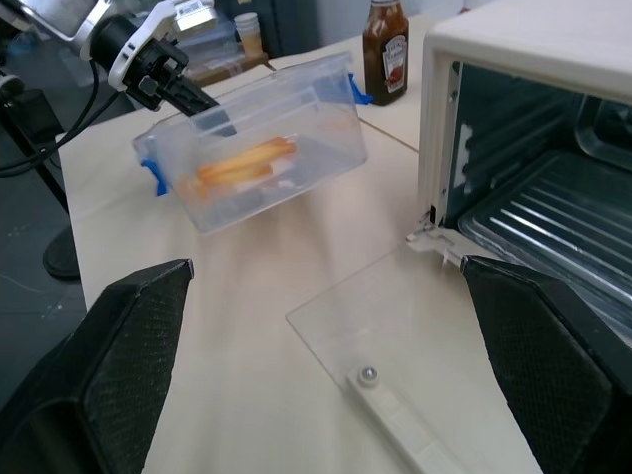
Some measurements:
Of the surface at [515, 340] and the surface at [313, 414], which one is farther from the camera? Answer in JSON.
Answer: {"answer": "surface at [313, 414]"}
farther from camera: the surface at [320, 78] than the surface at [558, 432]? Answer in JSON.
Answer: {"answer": true}
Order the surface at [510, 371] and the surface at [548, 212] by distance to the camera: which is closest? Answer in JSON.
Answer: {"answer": "surface at [510, 371]"}
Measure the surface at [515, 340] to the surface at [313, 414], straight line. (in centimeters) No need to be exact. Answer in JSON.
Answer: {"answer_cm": 20}
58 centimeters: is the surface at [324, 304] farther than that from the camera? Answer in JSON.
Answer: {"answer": false}
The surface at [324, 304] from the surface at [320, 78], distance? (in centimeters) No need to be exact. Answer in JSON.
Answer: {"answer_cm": 17}
